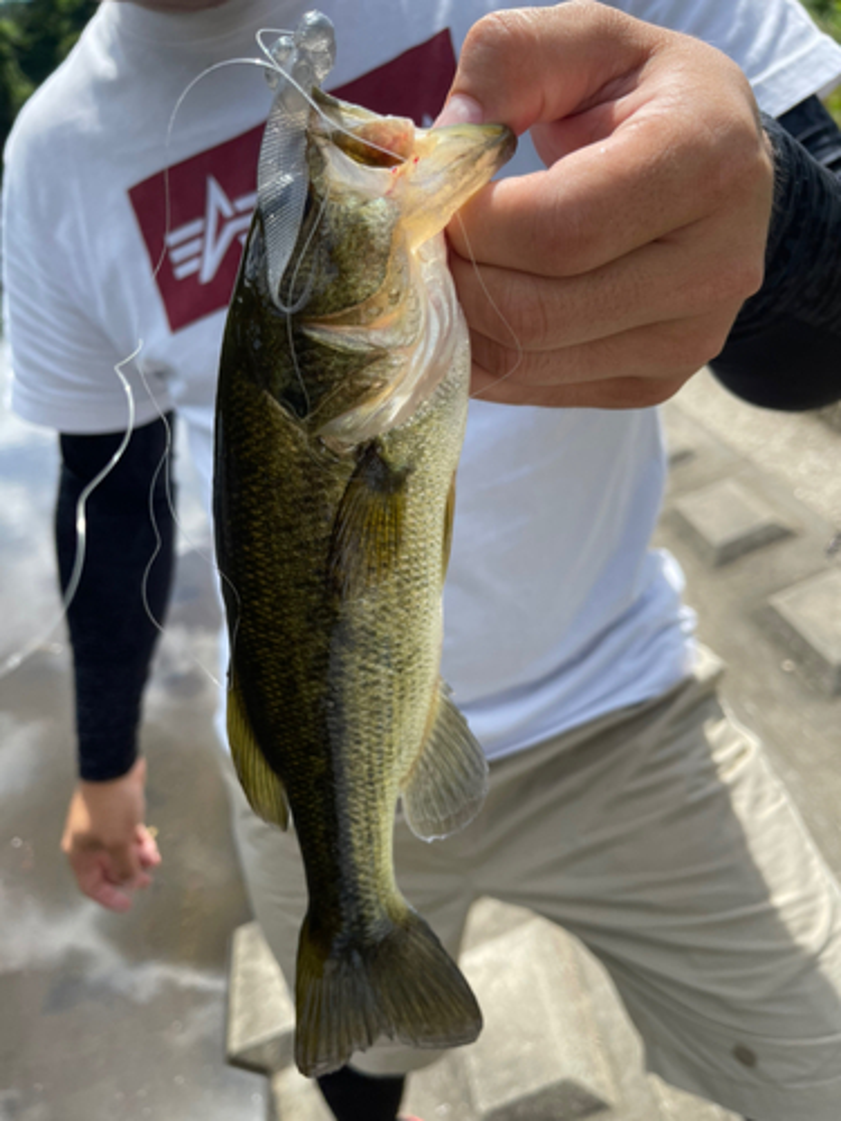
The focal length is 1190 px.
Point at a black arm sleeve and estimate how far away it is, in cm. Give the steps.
Location: (115, 584)
Edges: (106, 776), (119, 436)
Size in the image = √((119 − 106)² + (776 − 436)²) = 340 px
True size ≈ 27.0 cm
Depth = focal length × true size ÷ size in the image = 1190 × 27.0 ÷ 340 = 94.5 cm
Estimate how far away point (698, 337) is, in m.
0.549
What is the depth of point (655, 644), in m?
0.854
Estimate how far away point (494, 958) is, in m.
1.191
